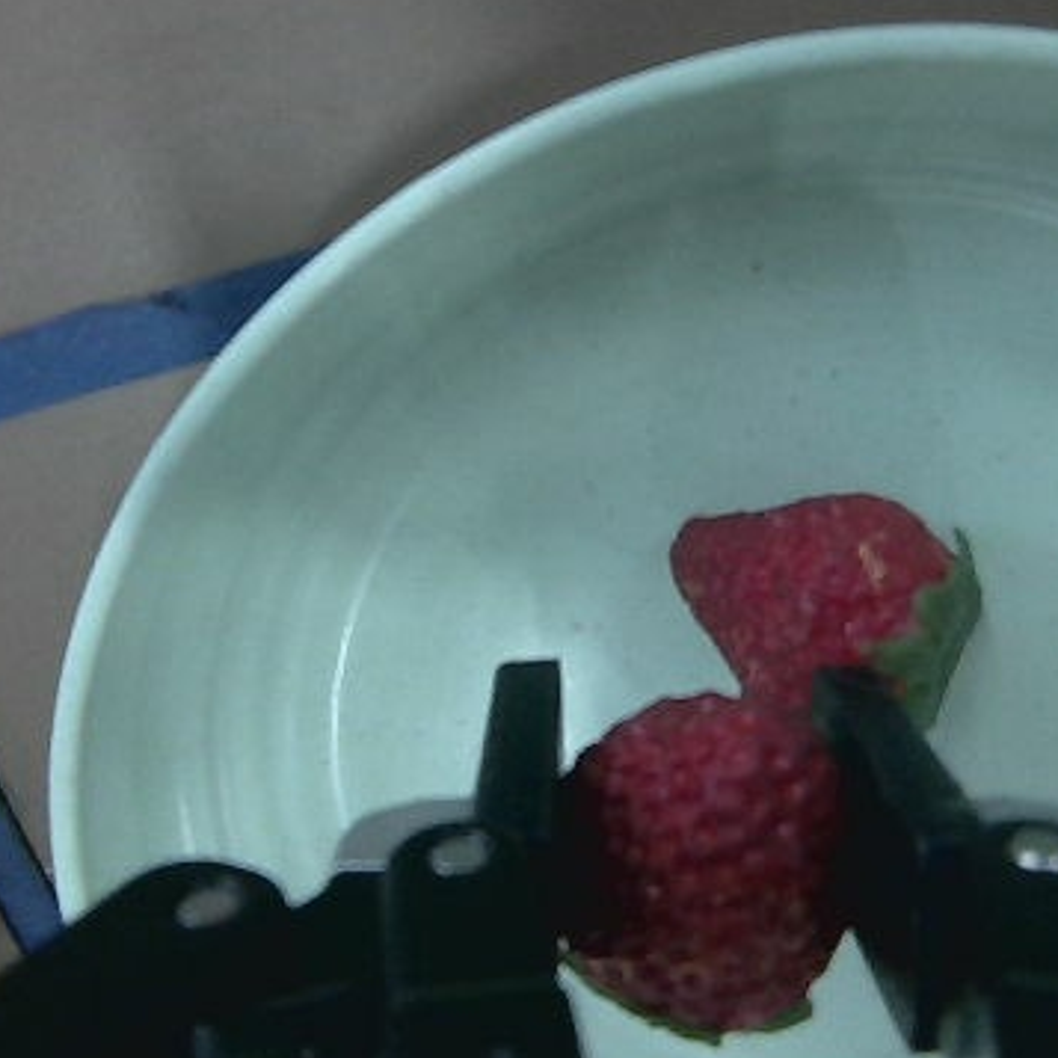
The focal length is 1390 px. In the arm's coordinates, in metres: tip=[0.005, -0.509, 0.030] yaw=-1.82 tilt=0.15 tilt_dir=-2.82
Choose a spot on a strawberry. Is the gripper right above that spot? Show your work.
Strawberry: at (843, 579)
Going straight down, the gripper lands at: (698, 741)
Offset right in the image ≈ 0.017 m
Offset up in the image ≈ 0.018 m
Image right, in the arm's axes = (cos(yaw), sin(yaw)) = (cos(-1.82), sin(-1.82)) = (-0.247, -0.969)
Image up, in the arm's axes = (-sin(yaw), cos(yaw)) = (0.969, -0.247)
Move = offset right × image right + offset up × image up = 0.017 × (-0.247, -0.969) + 0.018 × (0.969, -0.247) = (0.013, -0.021) m
Goal = tip + move = (0.005, -0.509) + (0.013, -0.021) = (0.018, -0.530) m
Length of the move = √(0.013² + (-0.021)²) = 0.025 m
Lined up (within 0.02 m)? 0.025 ≥ 0.02, so no
